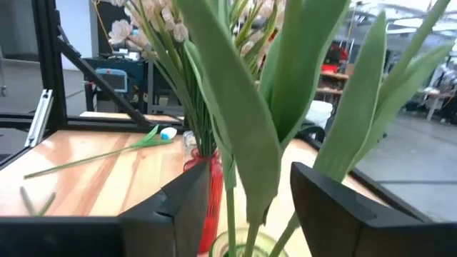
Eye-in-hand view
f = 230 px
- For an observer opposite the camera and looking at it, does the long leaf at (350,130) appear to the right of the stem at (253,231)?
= no
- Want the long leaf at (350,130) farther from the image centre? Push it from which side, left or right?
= left
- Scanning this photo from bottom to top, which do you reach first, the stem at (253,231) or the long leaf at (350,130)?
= the stem
